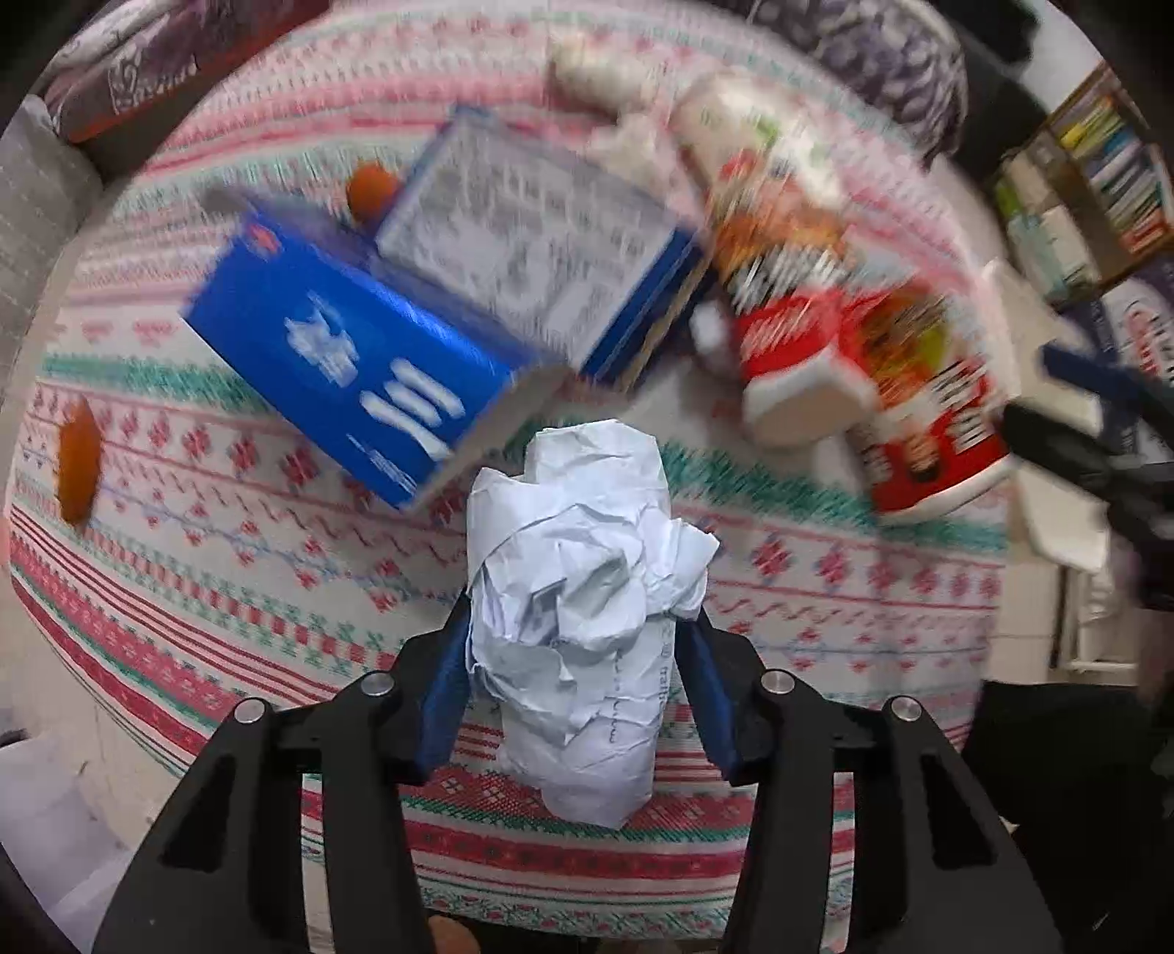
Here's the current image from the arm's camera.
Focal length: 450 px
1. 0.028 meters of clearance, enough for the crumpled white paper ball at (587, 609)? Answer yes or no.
no
